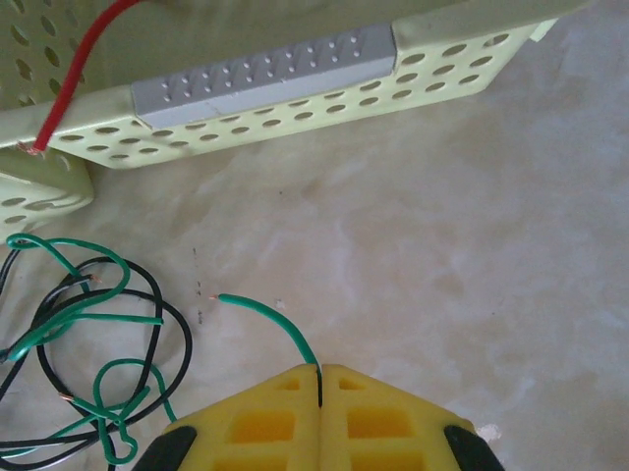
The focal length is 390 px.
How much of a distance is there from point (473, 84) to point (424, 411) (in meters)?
0.154

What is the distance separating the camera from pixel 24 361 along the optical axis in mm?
198

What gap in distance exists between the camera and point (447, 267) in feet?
0.594

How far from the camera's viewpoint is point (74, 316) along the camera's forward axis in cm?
19.4

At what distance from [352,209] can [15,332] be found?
0.610 feet

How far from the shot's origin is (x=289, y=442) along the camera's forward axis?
0.197 feet

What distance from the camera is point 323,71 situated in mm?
110

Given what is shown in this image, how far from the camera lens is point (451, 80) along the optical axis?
0.533ft

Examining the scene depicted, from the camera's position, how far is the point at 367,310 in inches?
7.20

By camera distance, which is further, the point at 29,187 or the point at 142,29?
the point at 142,29

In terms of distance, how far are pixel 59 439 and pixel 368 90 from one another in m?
0.218

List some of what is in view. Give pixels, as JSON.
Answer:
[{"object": "green cable", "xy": [270, 314]}]

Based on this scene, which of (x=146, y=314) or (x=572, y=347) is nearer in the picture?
(x=572, y=347)

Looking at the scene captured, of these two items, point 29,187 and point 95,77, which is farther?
point 95,77

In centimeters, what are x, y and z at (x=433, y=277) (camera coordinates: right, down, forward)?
(5.6, 1.8, 18.1)

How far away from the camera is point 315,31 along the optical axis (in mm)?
196

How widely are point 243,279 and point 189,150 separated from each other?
68 millimetres

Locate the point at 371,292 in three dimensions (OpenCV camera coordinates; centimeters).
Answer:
(2.7, 2.5, 18.3)
